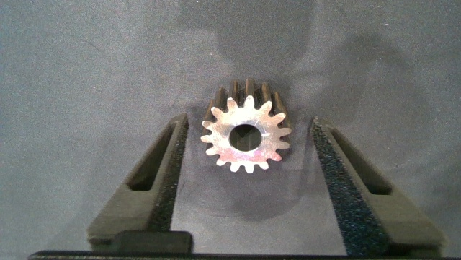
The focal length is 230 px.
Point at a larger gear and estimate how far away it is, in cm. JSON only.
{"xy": [240, 144], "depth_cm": 11.0}
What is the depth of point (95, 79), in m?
0.12
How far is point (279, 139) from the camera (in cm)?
10.5
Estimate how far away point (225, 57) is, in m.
0.12
